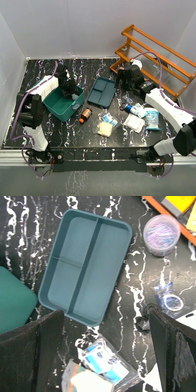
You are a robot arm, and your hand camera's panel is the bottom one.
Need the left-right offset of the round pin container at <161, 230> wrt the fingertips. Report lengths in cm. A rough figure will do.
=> Right: 9 cm
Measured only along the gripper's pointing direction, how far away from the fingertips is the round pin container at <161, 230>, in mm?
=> Approx. 167 mm
